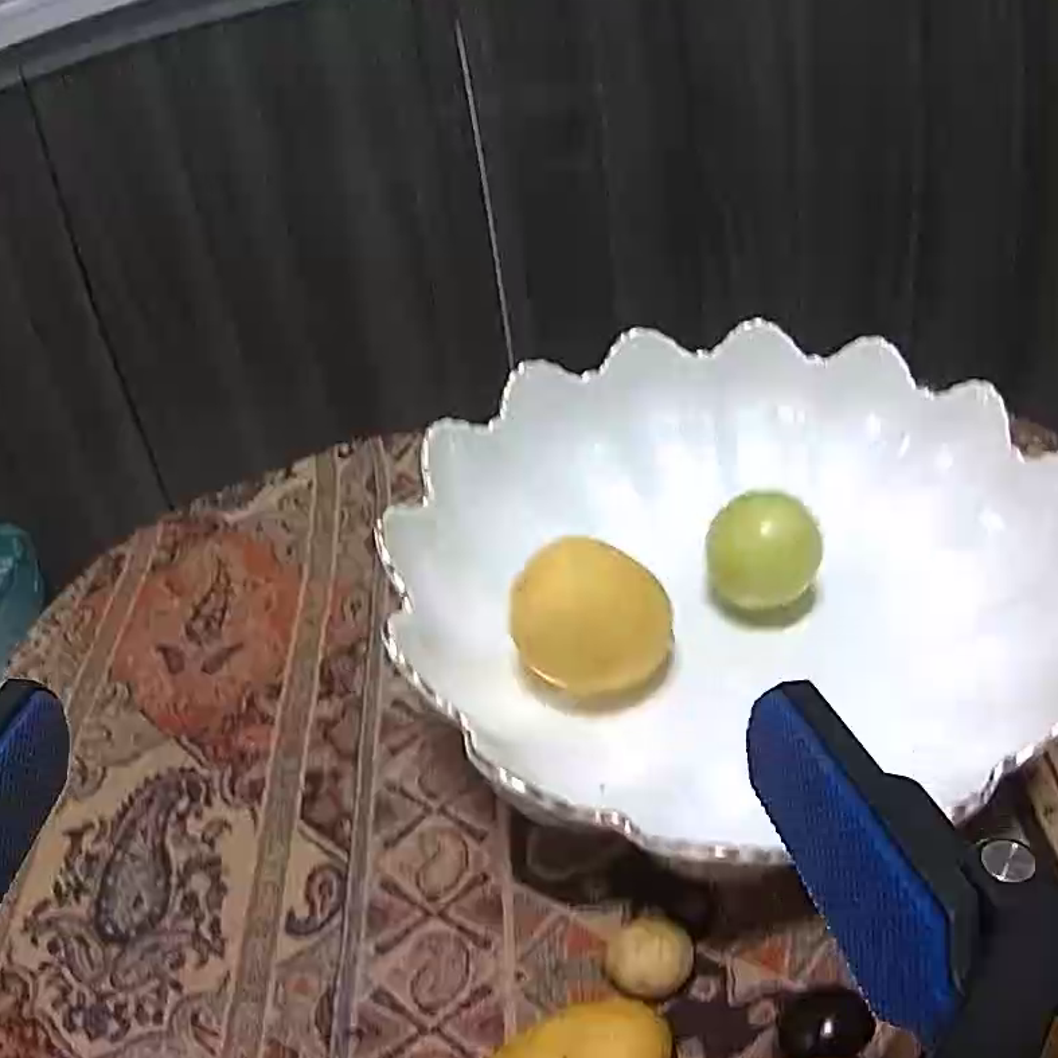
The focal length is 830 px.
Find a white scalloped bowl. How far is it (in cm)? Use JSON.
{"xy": [951, 620], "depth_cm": 28.2}
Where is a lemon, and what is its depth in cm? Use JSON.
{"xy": [585, 608], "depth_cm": 29.0}
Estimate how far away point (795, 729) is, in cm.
9.2
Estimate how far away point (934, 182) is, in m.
0.661
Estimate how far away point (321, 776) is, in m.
0.300
